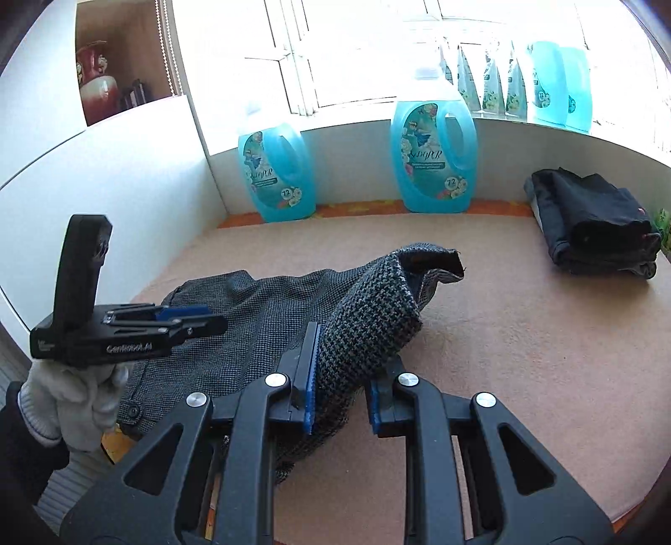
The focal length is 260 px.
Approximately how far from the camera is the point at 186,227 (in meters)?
0.569

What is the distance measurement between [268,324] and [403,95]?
415 millimetres

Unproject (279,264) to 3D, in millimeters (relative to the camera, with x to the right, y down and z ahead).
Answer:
(-87, -2, 419)

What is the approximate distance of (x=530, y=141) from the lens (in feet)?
1.191

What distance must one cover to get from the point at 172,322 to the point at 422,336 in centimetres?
23.1

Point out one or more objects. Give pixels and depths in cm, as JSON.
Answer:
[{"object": "pants", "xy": [260, 317], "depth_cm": 28.9}, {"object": "counter", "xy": [523, 336], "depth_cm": 21.3}]

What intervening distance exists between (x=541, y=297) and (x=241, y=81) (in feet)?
3.159

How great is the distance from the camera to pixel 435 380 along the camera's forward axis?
0.206 meters

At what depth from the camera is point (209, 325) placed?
188 mm

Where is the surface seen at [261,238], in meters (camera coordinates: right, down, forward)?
(-0.146, -0.054, 0.515)

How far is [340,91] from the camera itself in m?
1.080

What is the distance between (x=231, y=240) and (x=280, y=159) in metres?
0.208

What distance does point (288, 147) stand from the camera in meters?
0.483

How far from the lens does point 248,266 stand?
439mm

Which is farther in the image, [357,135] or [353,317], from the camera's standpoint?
[357,135]

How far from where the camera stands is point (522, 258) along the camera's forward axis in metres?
0.305

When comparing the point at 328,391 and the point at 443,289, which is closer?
the point at 328,391

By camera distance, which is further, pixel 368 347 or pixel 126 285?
pixel 126 285
